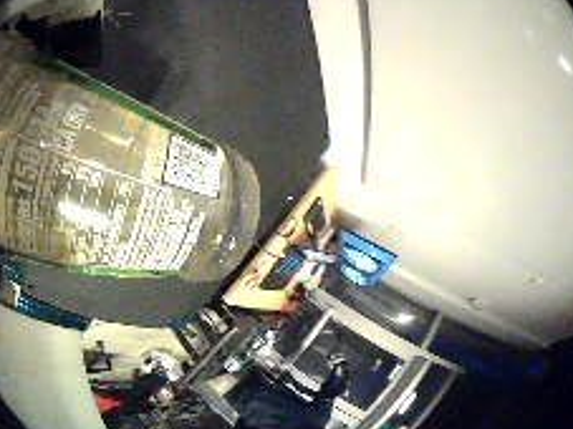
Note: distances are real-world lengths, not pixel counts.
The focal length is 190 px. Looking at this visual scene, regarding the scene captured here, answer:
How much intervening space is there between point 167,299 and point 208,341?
1.59m

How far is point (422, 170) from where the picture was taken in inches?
22.81

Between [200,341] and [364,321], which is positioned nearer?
[200,341]

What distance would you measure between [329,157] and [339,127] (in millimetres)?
199

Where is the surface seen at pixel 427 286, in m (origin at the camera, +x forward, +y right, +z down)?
(1.407, 1.224, 0.665)

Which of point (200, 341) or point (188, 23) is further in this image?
point (200, 341)

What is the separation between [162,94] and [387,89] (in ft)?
1.80

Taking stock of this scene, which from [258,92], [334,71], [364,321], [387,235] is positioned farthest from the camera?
[364,321]

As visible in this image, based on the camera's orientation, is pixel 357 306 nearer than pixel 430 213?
No

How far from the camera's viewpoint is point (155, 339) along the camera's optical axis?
144.8 centimetres

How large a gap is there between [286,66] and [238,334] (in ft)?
3.62

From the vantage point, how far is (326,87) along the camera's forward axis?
538 millimetres

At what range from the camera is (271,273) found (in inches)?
33.43

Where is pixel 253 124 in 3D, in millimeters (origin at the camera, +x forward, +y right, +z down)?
(390, -72, -198)

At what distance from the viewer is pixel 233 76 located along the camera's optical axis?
294 mm

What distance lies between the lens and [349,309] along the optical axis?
2.82 metres

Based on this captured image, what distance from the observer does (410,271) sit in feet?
4.44

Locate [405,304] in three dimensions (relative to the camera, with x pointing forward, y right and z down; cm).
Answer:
(240.6, 170.1, 133.9)

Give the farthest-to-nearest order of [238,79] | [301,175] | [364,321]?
[364,321] > [301,175] > [238,79]

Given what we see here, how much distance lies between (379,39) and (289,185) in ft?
1.62

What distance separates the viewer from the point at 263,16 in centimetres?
26.1

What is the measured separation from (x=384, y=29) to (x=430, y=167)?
1.509ft

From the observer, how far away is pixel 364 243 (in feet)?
3.89
